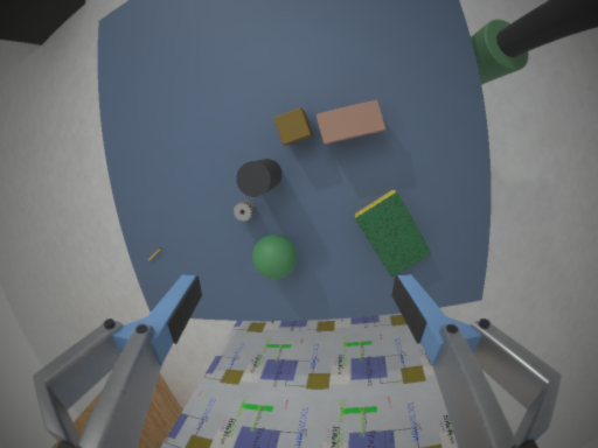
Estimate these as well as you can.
In the depth comparison of the block at [350, 121] and point [555, 67], the closer one is the block at [350, 121].
Between point [200, 394] and the sponge at [393, 232], the one lying at greater depth is point [200, 394].
The z-distance from the camera to the gear at [242, 210] is 40.8 cm.
In terms of distance to the camera, between the cube at [293, 126] and point [57, 247] the larger belongs to point [57, 247].
Between the cylinder at [258, 176] and point [408, 407], the more distant from the lens is point [408, 407].
